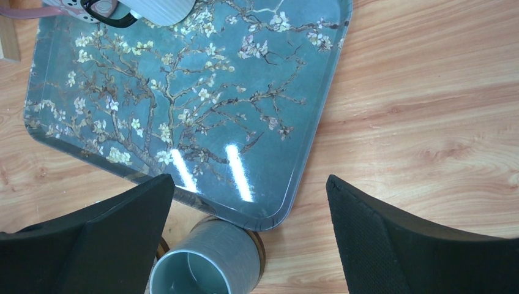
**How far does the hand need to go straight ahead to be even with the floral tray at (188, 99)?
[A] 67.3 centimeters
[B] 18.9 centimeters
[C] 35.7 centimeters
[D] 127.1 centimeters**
[B] 18.9 centimeters

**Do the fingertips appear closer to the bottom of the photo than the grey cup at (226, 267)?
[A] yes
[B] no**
[B] no

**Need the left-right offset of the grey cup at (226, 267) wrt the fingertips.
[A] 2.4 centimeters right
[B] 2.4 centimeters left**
[B] 2.4 centimeters left

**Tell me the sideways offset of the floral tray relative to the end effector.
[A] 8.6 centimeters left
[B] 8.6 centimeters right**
[A] 8.6 centimeters left

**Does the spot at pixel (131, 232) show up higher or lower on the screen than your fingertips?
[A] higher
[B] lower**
[B] lower

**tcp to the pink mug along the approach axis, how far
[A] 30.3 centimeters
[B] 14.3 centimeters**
[A] 30.3 centimeters

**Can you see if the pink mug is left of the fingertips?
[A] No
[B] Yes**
[B] Yes

